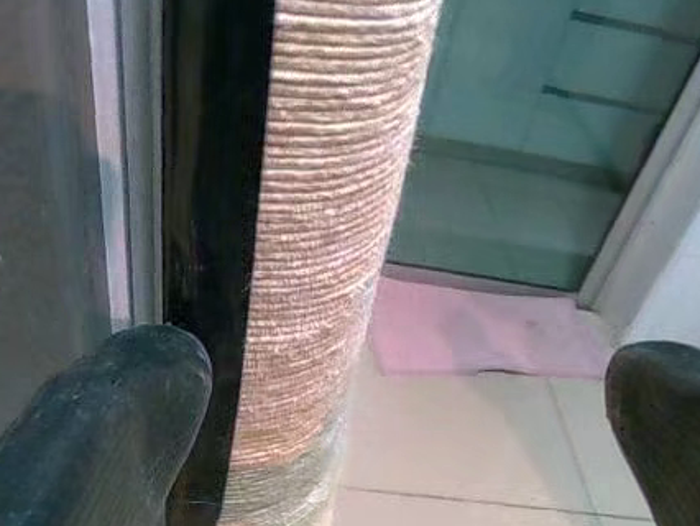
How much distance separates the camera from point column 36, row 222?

9.8 cm

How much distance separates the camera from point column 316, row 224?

9.3 cm

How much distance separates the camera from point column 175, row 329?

8.8 cm

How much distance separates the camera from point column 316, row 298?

10.0 cm

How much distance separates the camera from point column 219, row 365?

10.4 cm

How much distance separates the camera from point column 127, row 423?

7.1 cm

